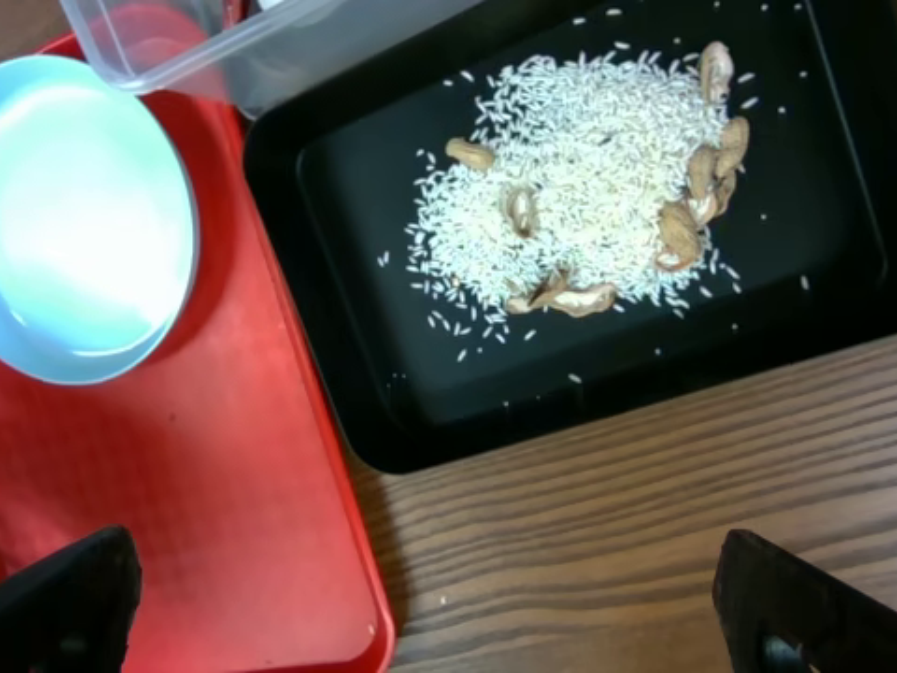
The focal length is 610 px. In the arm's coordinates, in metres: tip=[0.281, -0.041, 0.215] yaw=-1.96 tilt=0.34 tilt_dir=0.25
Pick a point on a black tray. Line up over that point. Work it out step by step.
Black tray: at (845, 184)
Spot straight below the gripper: (519, 338)
Gap right in the image ≈ 0.141 m
Gap up in the image ≈ 0.076 m
Image right, in the arm's axes = (cos(yaw), sin(yaw)) = (cos(-1.96), sin(-1.96)) = (-0.379, -0.925)
Image up, in the arm's axes = (-sin(yaw), cos(yaw)) = (0.925, -0.379)
Move = gap right × image right + gap up × image up = 0.141 × (-0.379, -0.925) + 0.076 × (0.925, -0.379) = (0.017, -0.159) m
Target = tip + move = (0.281, -0.041) + (0.017, -0.159) = (0.298, -0.200) m
Length of the move = √(0.017² + (-0.159)²) = 0.160 m
Lined up before the move (within 0.02 m)? 0.160 ≥ 0.02, so no
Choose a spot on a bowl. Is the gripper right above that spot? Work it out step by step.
Bowl: at (60, 204)
Spot straight below the gripper: (519, 338)
Gap right in the image ≈ -0.272 m
Gap up in the image ≈ 0.069 m
Image right, in the arm's axes = (cos(yaw), sin(yaw)) = (cos(-1.96), sin(-1.96)) = (-0.379, -0.925)
Image up, in the arm's axes = (-sin(yaw), cos(yaw)) = (0.925, -0.379)
Move = gap right × image right + gap up × image up = -0.272 × (-0.379, -0.925) + 0.069 × (0.925, -0.379) = (0.167, 0.225) m
Target = tip + move = (0.281, -0.041) + (0.167, 0.225) = (0.448, 0.184) m
Length of the move = √(0.167² + 0.225²) = 0.280 m
Lined up (within 0.02 m)? 0.280 ≥ 0.02, so no
